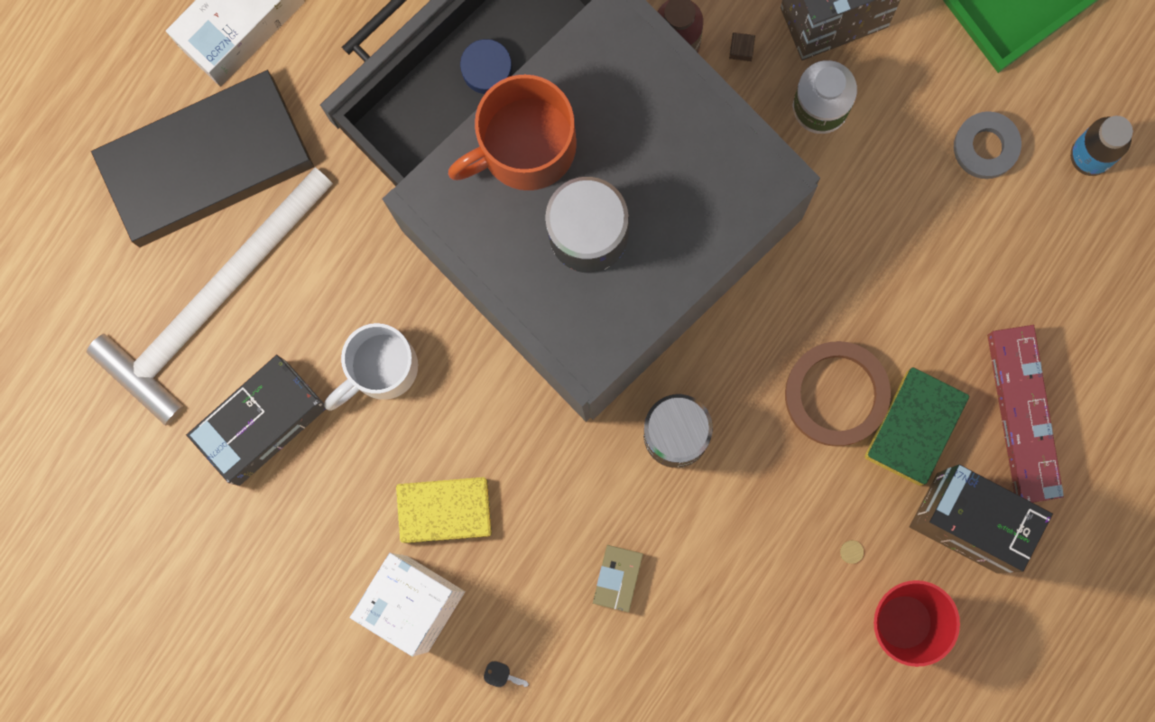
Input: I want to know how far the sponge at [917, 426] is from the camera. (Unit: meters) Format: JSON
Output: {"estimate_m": 2.55}
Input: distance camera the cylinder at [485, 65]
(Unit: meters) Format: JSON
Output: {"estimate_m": 2.49}
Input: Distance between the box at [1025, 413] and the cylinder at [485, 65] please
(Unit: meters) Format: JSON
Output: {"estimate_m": 0.64}
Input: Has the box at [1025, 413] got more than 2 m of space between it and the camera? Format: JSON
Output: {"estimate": true}
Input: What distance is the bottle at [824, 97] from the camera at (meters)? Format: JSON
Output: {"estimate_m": 2.50}
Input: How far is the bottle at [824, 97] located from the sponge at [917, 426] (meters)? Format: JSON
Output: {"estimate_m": 0.34}
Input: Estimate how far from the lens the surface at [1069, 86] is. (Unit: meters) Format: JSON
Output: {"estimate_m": 2.62}
